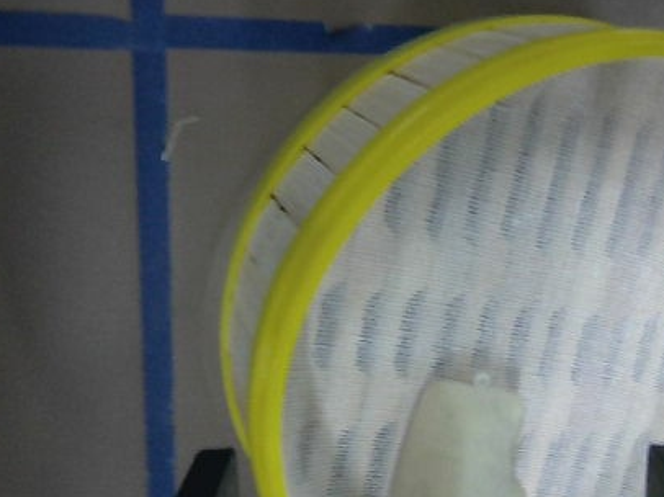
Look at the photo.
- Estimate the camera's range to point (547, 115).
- Roughly 9.4 in.
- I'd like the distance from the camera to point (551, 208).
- The depth is 9.9 in.
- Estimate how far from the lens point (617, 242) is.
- It's roughly 10.3 in from the lens.
